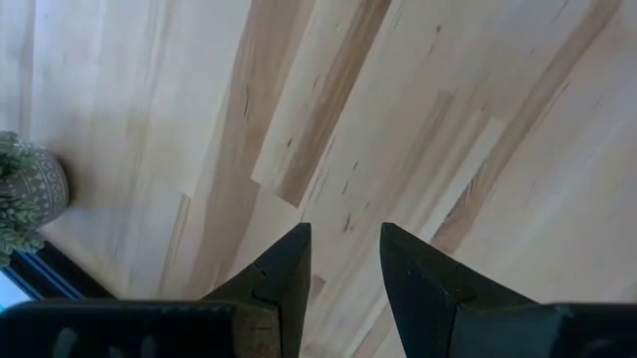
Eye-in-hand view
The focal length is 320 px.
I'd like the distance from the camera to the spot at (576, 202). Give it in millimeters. It's 167 millimeters away.
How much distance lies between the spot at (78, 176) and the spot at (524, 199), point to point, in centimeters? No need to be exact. Estimated: 39 centimeters.
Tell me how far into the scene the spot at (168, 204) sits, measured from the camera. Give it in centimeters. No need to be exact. Around 29 centimeters.
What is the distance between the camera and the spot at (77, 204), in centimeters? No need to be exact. That's 34 centimeters.
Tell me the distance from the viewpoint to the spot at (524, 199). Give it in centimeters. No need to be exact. 18 centimeters, roughly.
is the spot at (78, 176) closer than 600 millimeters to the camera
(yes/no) Yes
